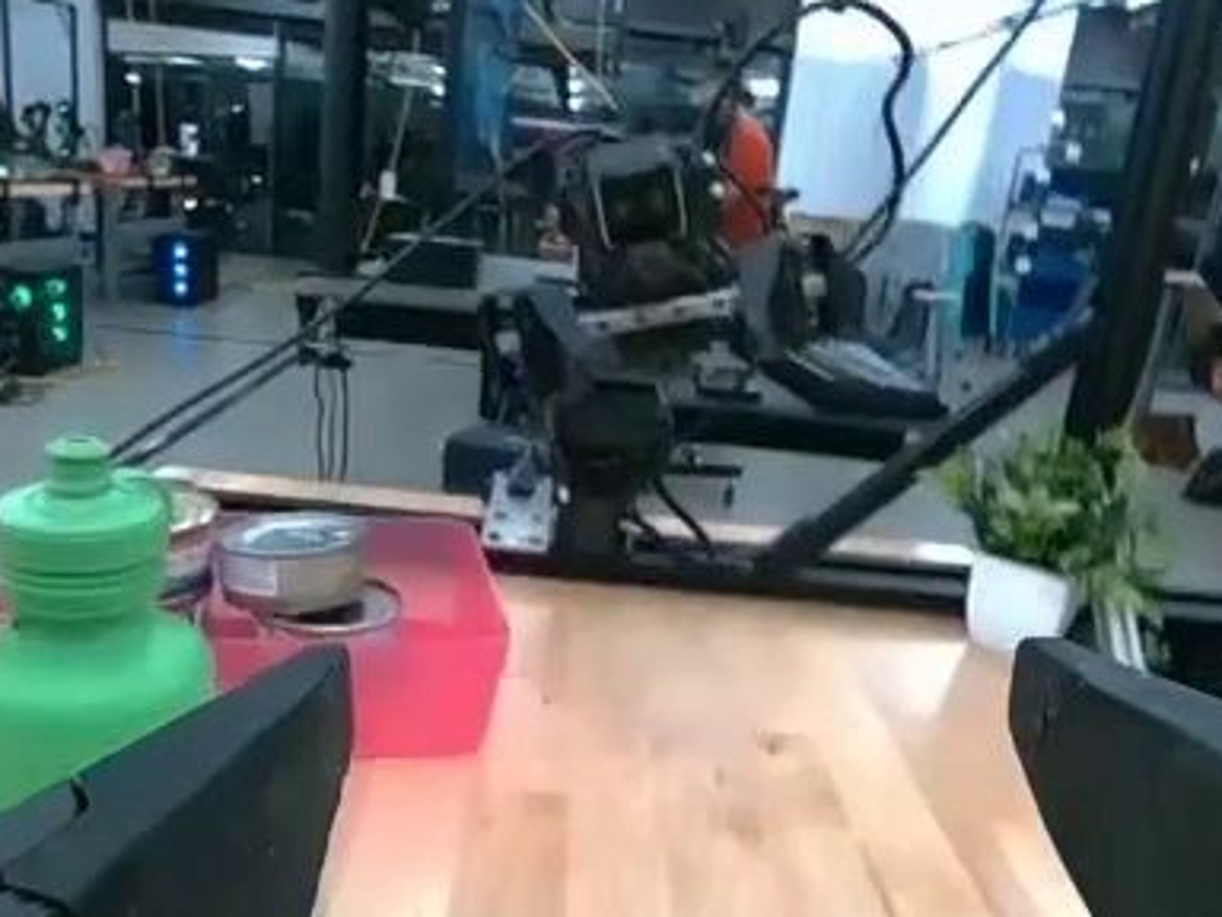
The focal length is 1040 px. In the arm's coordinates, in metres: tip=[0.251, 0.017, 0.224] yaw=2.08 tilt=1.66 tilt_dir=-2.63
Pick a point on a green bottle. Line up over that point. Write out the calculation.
Green bottle: pixel (87, 673)
Going straight down, the gripper lands: below the picture
Gap right in the picture: about -0.140 m
Gap up in the picture: about 0.161 m
Picture right, in the arm's axes = (cos(yaw), sin(yaw)) = (cos(2.08), sin(2.08)) = (-0.487, 0.873)
Picture up, in the arm's axes = (-sin(yaw), cos(yaw)) = (-0.873, -0.487)
Move = gap right * picture right + gap up * picture up = -0.140 * (-0.487, 0.873) + 0.161 * (-0.873, -0.487) = (-0.072, -0.201) m
Target = tip + move = (0.251, 0.017) + (-0.072, -0.201) = (0.179, -0.184) m
Length of the move = sqrt((-0.072)^2 + (-0.201)^2) = 0.214 m
Lined up before the move (within 0.02 m)? 0.214 >= 0.02, so no
